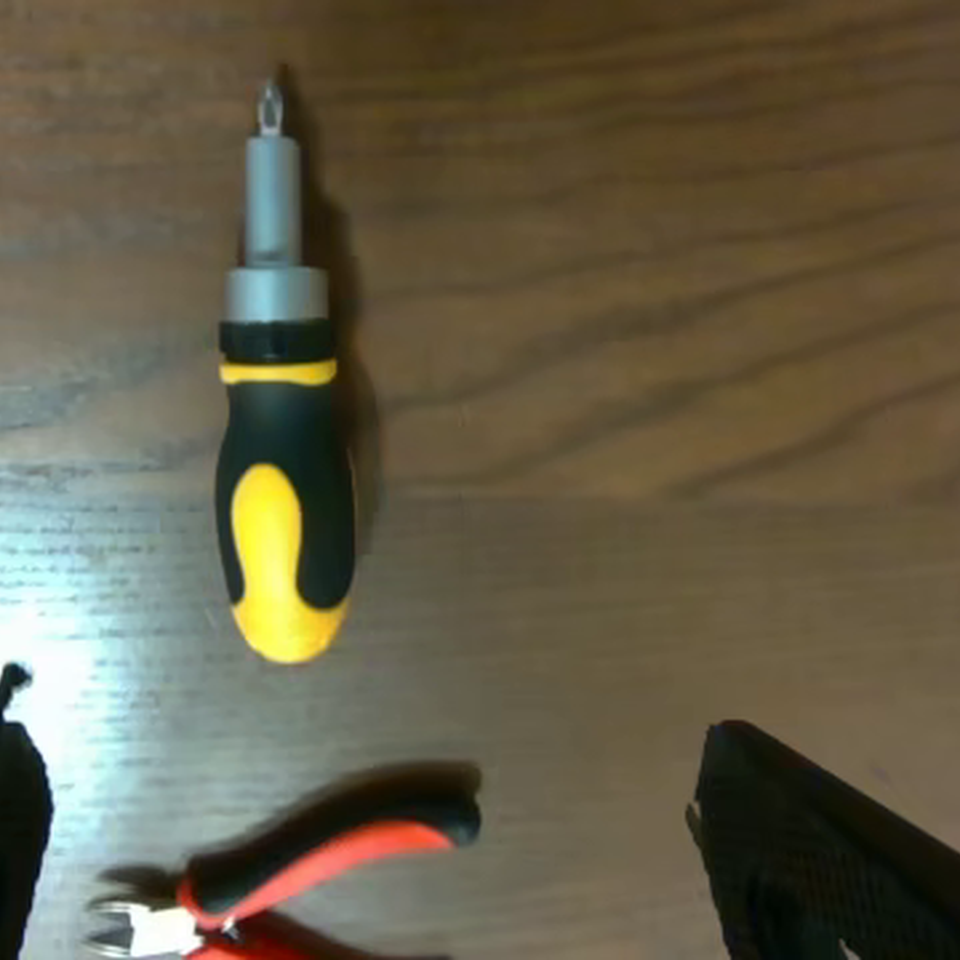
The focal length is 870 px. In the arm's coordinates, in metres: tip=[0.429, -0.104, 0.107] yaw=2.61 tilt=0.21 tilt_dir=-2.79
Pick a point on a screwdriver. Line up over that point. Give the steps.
Screwdriver: at (281, 481)
Spot straight below the gripper: (311, 533)
Gap right in the image ≈ -0.007 m
Gap up in the image ≈ 0.011 m
Image right, in the arm's axes = (cos(yaw), sin(yaw)) = (cos(2.61), sin(2.61)) = (-0.862, 0.507)
Image up, in the arm's axes = (-sin(yaw), cos(yaw)) = (-0.507, -0.862)
Move = gap right × image right + gap up × image up = -0.007 × (-0.862, 0.507) + 0.011 × (-0.507, -0.862) = (0.000, -0.013) m
Target = tip + move = (0.429, -0.104) + (0.000, -0.013) = (0.429, -0.117) m
Distance to move = √(0.000² + (-0.013)²) = 0.013 m
Lined up to begin with (within 0.02 m)? 0.013 < 0.02, so yes
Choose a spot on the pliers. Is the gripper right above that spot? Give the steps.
Pliers: at (369, 828)
Spot straight below the gripper: (311, 533)
Gap right in the image ≈ 0.015 m
Gap up in the image ≈ -0.090 m
Image right, in the arm's axes = (cos(yaw), sin(yaw)) = (cos(2.61), sin(2.61)) = (-0.862, 0.507)
Image up, in the arm's axes = (-sin(yaw), cos(yaw)) = (-0.507, -0.862)
Move = gap right × image right + gap up × image up = 0.015 × (-0.862, 0.507) + (-0.090) × (-0.507, -0.862) = (0.033, 0.085) m
Target = tip + move = (0.429, -0.104) + (0.033, 0.085) = (0.462, -0.019) m
Distance to move = √(0.033² + 0.085²) = 0.091 m
Lined up (within 0.02 m)? 0.091 ≥ 0.02, so no
